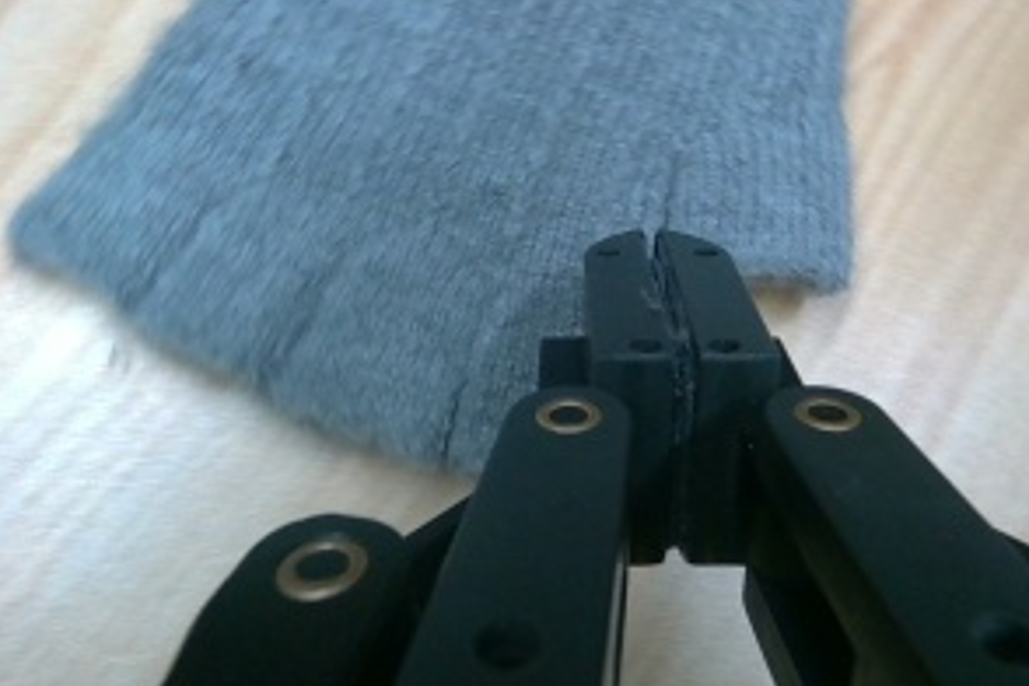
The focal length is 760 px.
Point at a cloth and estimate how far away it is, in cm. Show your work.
Pixel: (467, 82)
Opposite edges: (50, 182), (845, 182)
Span in the image = 845 − 50 = 795 px
Actual span ≈ 12.7 cm
Distance from the camera = focal length × actual span ÷ span in the image = 760 × 12.7 ÷ 795 = 12.1 cm
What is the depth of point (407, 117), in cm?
12.5
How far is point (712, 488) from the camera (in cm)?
8.0
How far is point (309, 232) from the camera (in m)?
0.116
